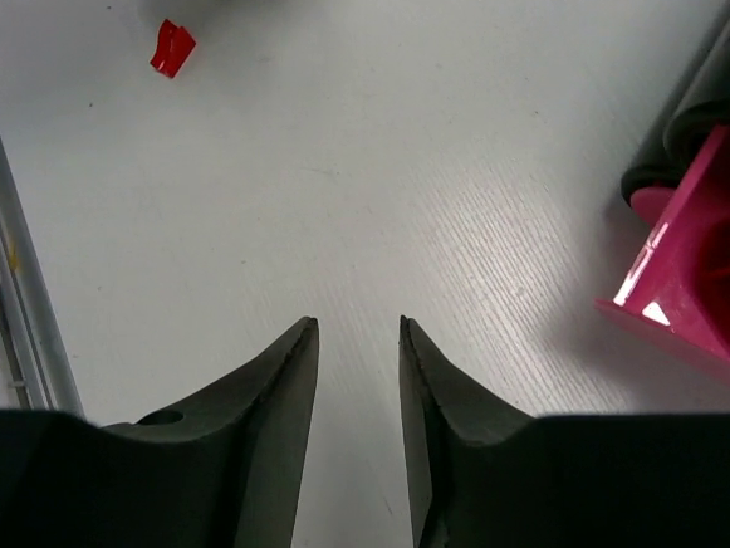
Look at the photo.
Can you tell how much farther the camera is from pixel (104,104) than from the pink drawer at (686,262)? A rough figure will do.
Approx. 16 centimetres
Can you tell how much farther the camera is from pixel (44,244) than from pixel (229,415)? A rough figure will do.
Approx. 27 centimetres
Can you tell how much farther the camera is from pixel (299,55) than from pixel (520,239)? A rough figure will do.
Approx. 5 centimetres
